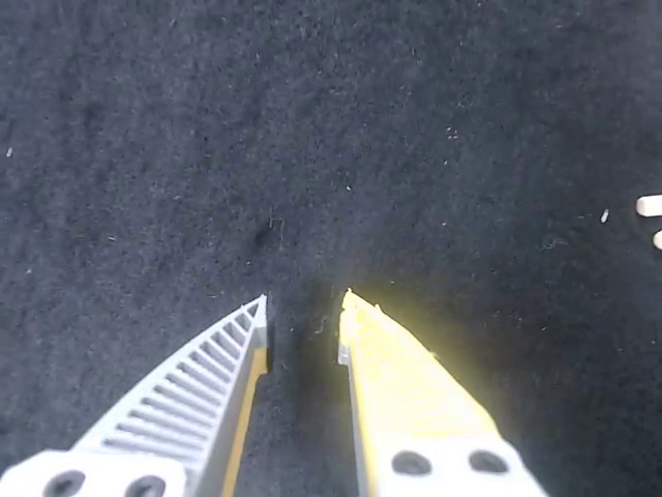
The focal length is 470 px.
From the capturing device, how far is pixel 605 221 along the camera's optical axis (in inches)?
5.46

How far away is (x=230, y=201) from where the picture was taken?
0.460 ft

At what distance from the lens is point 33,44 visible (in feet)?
0.470

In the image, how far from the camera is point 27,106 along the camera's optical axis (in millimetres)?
143

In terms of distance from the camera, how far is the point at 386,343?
4.28 inches

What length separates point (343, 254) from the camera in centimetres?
13.9

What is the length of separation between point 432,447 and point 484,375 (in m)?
0.068

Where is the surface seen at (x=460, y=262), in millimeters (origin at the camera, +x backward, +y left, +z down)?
(-139, -42, 6)

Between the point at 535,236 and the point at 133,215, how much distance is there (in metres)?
0.119

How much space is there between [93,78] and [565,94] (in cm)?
14.1

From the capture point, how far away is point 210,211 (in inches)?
5.52

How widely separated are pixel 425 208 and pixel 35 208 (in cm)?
11.7

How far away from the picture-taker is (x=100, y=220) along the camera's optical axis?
14.1 cm

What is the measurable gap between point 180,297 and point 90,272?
0.028m

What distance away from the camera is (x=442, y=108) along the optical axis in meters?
0.140

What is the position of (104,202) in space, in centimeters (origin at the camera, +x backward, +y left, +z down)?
(-14.1, 6.4, -1.2)

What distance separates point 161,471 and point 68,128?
0.375 feet

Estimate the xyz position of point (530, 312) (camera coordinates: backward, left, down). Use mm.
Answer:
(-138, -62, 20)
